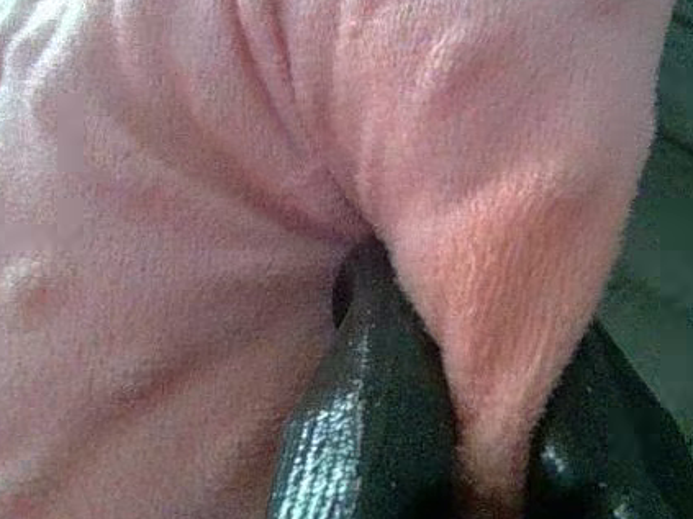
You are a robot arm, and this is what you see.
From the lens, the pillow seen at (203, 159) is about 4.1 in away.
Depth-wise, pixel (48, 334) exceeds pixel (510, 321) by 1.5 in.
The Euclidean distance from pixel (505, 403) to the pillow seen at (203, 159) measures 2.5 in.
From the camera's viewpoint, the closer of pixel (505, 403) and pixel (184, 313) is pixel (505, 403).
From the viewpoint of this photo, pixel (61, 179) is 4.2 in away.
